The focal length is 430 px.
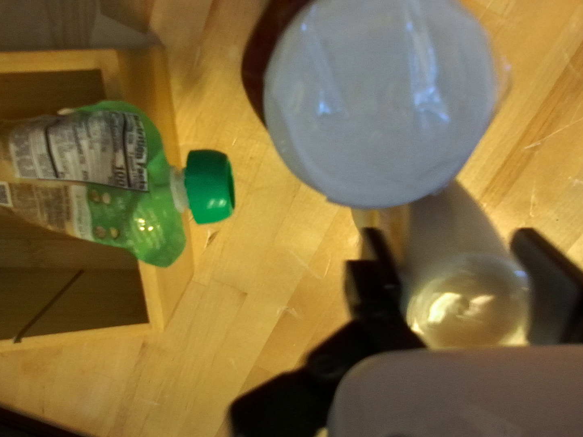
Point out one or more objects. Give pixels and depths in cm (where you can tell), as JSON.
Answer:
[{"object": "green-capped pouch", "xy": [113, 178], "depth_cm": 18.9}, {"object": "pale see-through bottle", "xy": [469, 299]}, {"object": "white-capped ketchup bottle", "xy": [381, 105], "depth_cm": 9.4}]

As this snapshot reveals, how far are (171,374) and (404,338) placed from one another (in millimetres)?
276

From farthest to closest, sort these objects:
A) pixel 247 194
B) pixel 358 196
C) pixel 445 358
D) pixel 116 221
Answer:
1. pixel 247 194
2. pixel 116 221
3. pixel 358 196
4. pixel 445 358

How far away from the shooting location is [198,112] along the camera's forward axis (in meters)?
0.246

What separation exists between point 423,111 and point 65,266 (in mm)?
268

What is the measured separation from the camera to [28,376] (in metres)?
0.343

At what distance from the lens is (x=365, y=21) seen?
0.088 metres

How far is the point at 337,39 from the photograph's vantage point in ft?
0.292

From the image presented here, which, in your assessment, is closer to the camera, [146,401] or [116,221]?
[116,221]

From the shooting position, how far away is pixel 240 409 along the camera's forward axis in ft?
0.309

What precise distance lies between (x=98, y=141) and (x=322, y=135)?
0.431 ft

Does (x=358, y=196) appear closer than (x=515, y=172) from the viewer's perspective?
Yes

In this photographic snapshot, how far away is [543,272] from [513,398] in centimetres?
7.6

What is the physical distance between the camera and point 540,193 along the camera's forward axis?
255mm

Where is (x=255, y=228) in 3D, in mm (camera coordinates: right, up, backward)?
(-24, -6, -274)

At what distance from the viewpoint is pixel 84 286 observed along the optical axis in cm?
26.3

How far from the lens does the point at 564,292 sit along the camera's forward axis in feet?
0.408

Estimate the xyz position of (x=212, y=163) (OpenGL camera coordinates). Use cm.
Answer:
(-3.3, 2.3, -17.5)
